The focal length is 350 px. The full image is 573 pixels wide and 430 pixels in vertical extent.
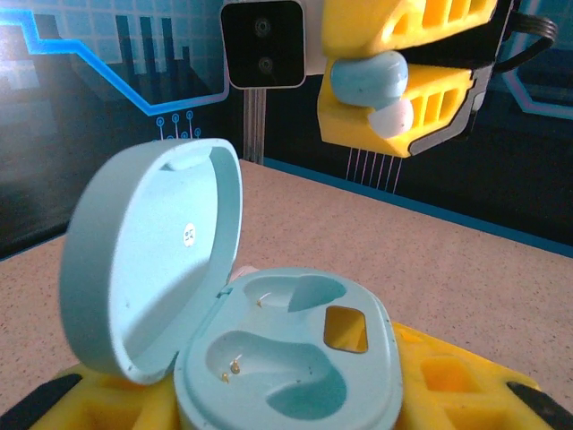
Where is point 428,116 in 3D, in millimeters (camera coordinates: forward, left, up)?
(121, -50, 34)

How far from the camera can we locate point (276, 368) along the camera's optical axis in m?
0.063

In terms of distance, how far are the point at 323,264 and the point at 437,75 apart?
1.304ft

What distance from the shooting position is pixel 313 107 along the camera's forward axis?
0.770 metres

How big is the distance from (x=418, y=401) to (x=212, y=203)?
0.201ft

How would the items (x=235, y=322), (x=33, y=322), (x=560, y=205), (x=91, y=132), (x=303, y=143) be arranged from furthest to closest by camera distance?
(x=303, y=143)
(x=560, y=205)
(x=91, y=132)
(x=33, y=322)
(x=235, y=322)

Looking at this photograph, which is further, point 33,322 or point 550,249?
point 550,249

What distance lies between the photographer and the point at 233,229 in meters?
0.094

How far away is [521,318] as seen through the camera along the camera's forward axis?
1.399 feet

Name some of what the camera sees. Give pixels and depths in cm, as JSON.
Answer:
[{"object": "light blue earbud", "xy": [369, 75], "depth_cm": 8.9}, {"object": "open charging case", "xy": [269, 358], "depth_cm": 6.4}]

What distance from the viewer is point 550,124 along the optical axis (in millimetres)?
556

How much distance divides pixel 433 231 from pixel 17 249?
65.2cm

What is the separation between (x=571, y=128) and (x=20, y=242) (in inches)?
33.65

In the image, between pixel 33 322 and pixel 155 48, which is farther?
pixel 155 48

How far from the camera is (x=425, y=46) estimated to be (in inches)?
5.79

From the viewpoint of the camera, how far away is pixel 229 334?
66 millimetres

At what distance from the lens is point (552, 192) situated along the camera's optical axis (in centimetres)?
58.8

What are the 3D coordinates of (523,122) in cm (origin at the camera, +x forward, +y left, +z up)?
(57.4, -39.5, 15.4)
